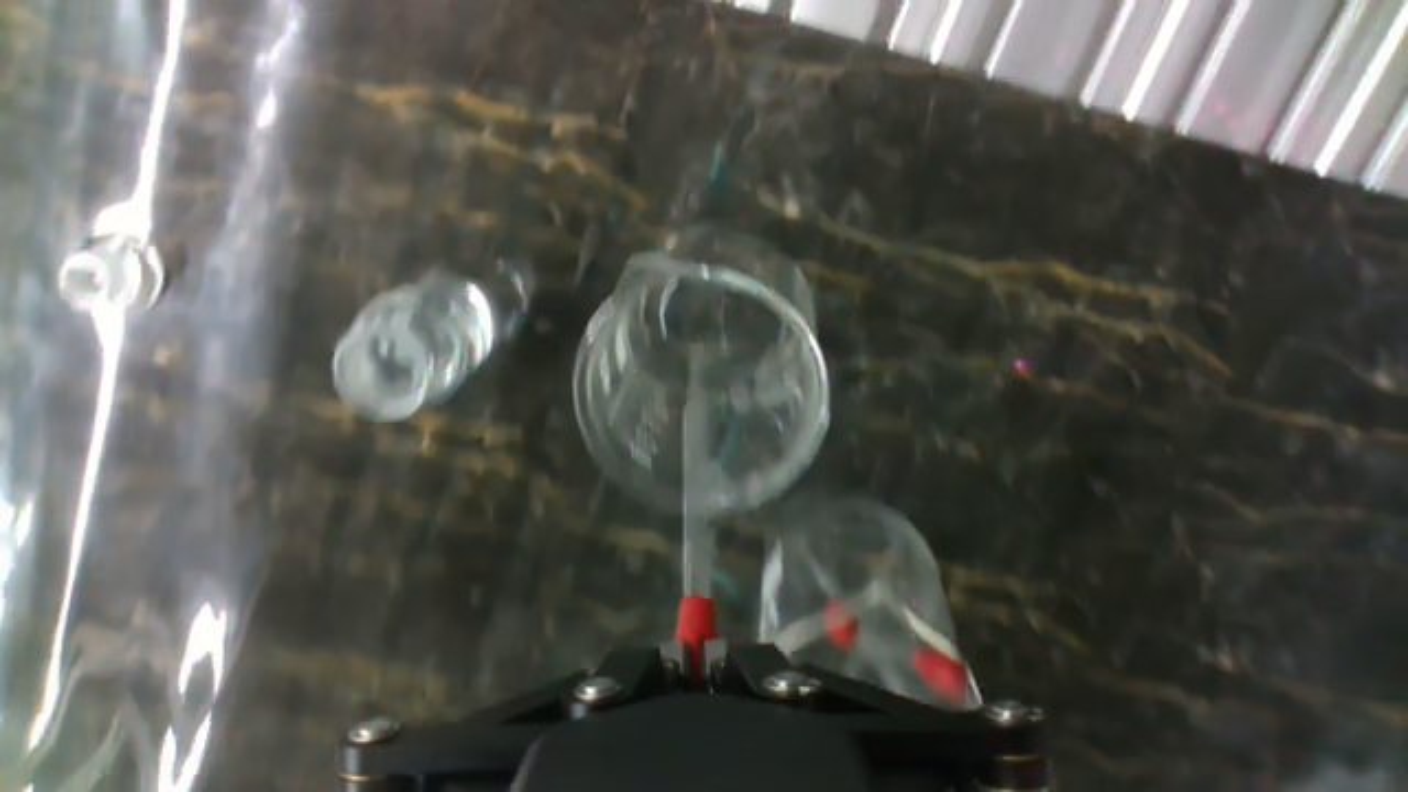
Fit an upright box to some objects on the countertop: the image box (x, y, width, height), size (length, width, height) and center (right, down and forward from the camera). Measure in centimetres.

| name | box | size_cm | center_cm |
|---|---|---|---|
| clear glass beaker | [332, 262, 200, 160] | [5.4, 4.3, 7.2] | [-10.7, -2.4, 39.9] |
| small clear glass bottle | [57, 233, 108, 79] | [3.4, 2.9, 2.2] | [-25.2, -5.3, 42.8] |

